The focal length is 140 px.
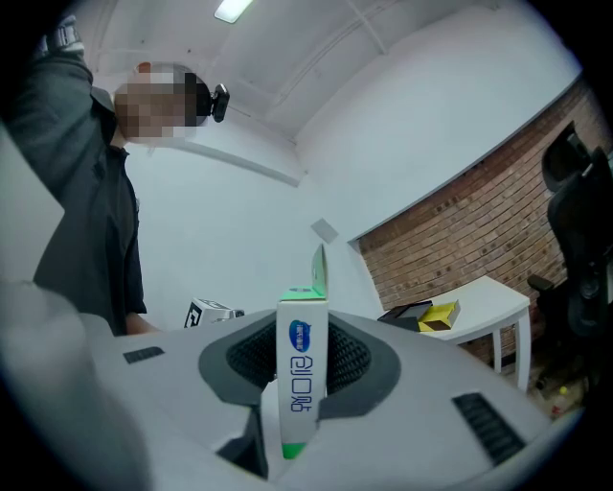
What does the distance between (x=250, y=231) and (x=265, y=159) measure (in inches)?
32.60

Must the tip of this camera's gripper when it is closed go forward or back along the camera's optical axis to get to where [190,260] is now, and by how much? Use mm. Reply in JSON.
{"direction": "forward", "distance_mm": 471}

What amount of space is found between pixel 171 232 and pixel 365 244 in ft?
4.612

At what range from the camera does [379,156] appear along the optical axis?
1.037 m

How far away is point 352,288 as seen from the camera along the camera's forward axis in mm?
1073

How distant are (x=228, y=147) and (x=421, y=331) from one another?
5.832ft

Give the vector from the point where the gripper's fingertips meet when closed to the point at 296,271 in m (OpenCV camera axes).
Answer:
(-0.050, 0.153, 0.838)

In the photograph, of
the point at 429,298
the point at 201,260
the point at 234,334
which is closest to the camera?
the point at 234,334

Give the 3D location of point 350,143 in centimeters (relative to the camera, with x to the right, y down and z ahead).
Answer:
(44.8, -96.8, 124.7)

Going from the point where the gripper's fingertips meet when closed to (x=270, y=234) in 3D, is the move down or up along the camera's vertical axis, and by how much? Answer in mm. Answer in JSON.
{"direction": "up", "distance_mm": 96}

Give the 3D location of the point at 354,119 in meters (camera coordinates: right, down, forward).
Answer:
(0.521, -1.265, 1.204)

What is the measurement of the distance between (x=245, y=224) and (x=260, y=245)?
0.541 ft

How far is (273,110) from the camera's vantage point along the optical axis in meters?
1.544

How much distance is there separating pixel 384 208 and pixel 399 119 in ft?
2.711

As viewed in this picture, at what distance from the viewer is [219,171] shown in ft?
3.066

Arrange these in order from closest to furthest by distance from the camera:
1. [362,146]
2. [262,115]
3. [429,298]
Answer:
1. [429,298]
2. [362,146]
3. [262,115]

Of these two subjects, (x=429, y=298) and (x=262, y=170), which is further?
(x=262, y=170)

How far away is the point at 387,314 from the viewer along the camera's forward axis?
76.2 centimetres

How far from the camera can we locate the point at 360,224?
1152 millimetres

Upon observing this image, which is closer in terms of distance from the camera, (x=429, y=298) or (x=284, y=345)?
(x=284, y=345)

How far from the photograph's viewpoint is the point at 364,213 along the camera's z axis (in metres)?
1.133

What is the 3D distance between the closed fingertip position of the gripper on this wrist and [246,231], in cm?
83.9

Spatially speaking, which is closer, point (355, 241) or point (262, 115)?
point (355, 241)

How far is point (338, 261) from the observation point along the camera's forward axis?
121.0 cm

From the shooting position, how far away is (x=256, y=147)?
4.202 ft

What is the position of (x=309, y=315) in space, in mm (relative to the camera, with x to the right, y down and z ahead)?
(3, 43, 79)

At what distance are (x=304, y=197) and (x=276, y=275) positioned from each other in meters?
0.848
